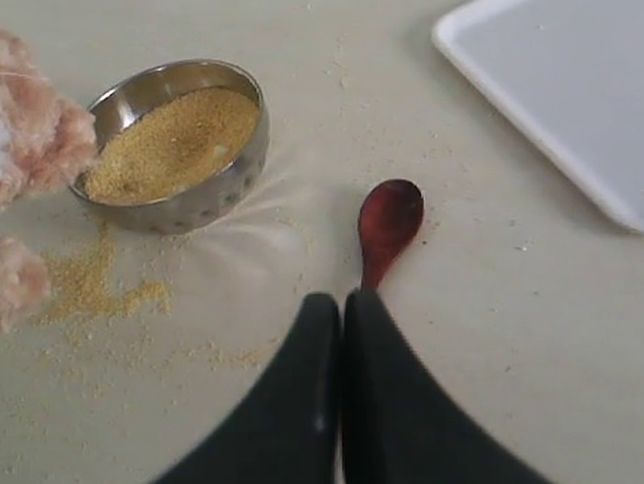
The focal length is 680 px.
**Question:** how much left or right till im lined up with the spoon
Use centimetres.
**Answer:** About 3.4 cm to the right, I think.

**Question:** My fingers vs the bowl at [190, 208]: how far apart, left to right? Use centimetres.
**Answer:** Just about 8.8 cm to the left.

**Question:** Approach-axis distance from fingertips to the bowl, please. Use centimetres.
**Answer:** 27.4 cm from the fingertips.

